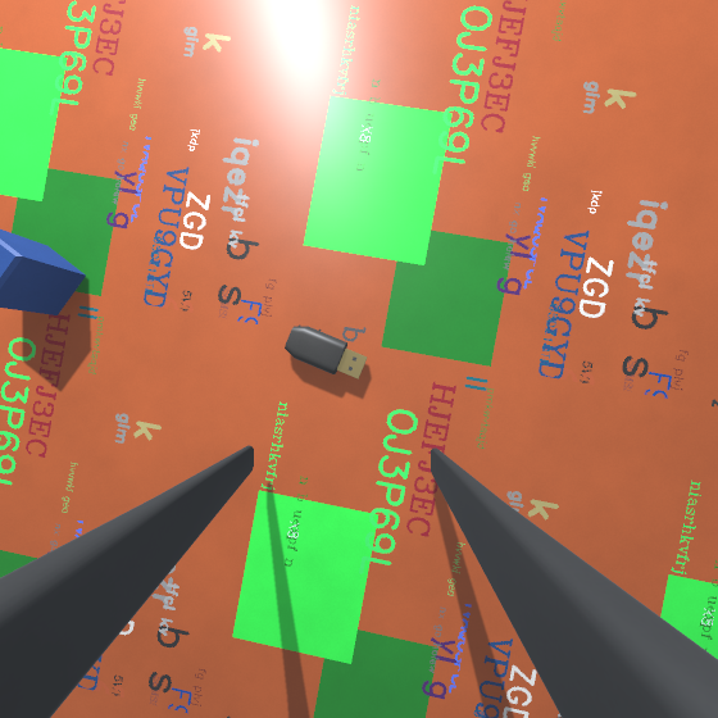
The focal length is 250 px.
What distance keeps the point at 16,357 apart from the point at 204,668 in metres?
0.200

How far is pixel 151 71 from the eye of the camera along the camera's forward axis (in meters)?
0.137

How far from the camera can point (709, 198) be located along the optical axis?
12.6 centimetres

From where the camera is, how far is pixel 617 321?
128 mm

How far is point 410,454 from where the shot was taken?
0.431ft

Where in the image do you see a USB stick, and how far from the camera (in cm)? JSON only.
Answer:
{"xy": [323, 351], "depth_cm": 12.3}

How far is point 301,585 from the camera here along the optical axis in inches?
5.26

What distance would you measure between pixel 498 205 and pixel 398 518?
17.2 centimetres

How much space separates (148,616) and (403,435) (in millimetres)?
171

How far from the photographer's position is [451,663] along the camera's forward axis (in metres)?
0.131

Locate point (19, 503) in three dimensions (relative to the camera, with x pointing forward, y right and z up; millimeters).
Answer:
(139, -189, -80)

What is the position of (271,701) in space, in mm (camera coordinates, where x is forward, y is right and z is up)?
(134, -47, -184)

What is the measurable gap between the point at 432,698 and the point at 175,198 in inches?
11.80

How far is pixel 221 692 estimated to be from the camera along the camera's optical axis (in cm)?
13.5

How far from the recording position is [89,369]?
13.8 centimetres

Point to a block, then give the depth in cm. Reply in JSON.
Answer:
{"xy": [35, 276], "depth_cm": 11.9}
